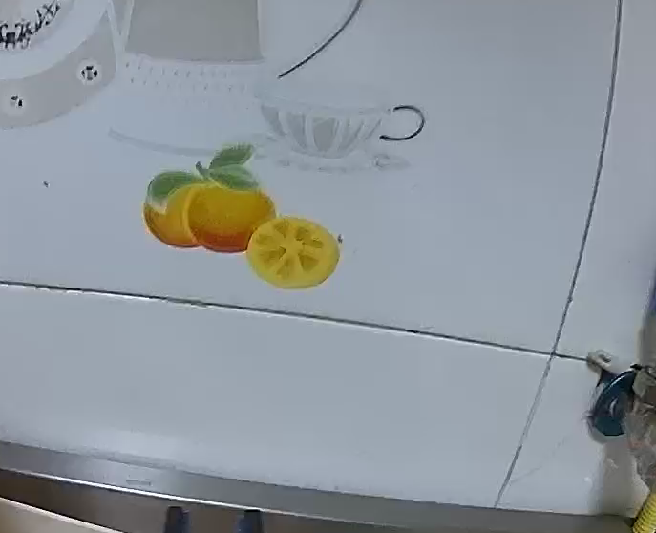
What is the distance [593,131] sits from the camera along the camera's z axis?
28.3 centimetres

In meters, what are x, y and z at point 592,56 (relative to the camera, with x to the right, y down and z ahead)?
(0.140, -0.112, 0.272)

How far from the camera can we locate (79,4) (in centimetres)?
25.3

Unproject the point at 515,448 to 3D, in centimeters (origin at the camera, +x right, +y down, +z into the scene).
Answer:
(11.8, 10.4, 33.5)

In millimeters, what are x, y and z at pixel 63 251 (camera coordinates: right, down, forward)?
(-138, -11, 289)

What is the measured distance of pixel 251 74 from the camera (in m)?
0.269

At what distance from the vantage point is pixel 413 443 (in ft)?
1.085

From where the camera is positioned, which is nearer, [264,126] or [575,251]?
[264,126]

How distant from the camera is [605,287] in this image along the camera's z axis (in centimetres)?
30.8

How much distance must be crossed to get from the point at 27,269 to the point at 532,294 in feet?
0.898

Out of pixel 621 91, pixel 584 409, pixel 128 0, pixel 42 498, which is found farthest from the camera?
pixel 584 409

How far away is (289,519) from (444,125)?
23.1 centimetres

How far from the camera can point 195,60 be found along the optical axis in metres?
0.266

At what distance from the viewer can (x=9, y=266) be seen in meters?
0.289

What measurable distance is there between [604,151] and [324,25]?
0.155 m

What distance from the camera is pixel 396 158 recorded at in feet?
0.934

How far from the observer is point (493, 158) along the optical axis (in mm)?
286

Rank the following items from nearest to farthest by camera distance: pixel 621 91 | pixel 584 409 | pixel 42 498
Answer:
1. pixel 621 91
2. pixel 42 498
3. pixel 584 409

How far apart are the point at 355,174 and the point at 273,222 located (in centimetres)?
4.7

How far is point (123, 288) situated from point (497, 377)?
0.692ft

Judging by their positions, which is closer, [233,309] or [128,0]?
[128,0]

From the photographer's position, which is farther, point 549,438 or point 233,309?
point 549,438

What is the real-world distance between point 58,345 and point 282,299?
5.09 inches
